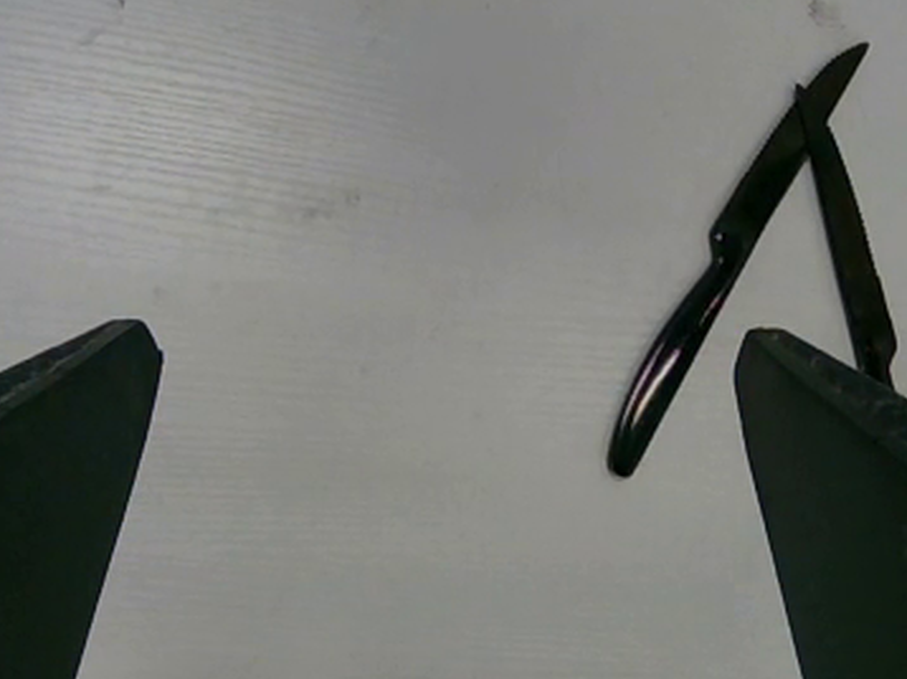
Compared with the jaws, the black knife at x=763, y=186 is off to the right.
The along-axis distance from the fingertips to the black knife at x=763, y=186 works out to 19 cm.
